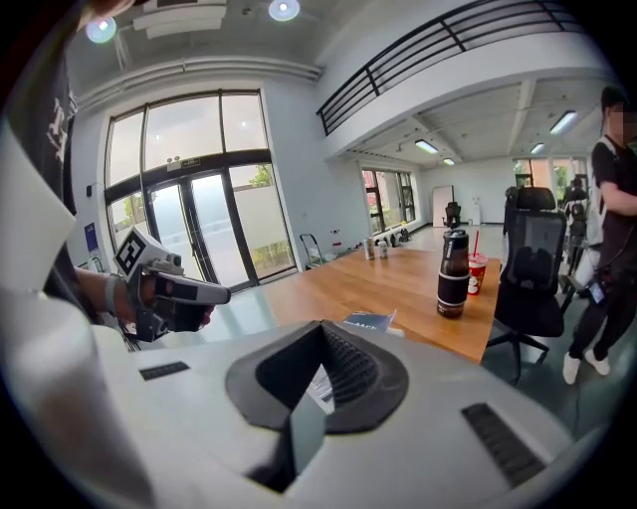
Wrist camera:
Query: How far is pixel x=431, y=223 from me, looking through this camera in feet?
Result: Around 17.7 ft.
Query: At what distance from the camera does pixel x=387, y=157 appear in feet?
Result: Around 13.7 ft.
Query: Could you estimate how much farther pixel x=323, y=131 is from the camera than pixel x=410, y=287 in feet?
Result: Around 8.3 ft.
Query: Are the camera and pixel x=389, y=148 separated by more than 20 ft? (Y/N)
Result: N.
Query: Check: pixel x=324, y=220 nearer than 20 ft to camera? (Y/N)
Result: Y.
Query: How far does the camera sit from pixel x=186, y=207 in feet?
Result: Around 7.2 ft.
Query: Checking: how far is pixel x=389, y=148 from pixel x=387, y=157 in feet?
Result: Around 2.8 ft.
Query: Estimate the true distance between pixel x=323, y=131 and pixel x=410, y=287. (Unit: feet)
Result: Around 13.0 ft.
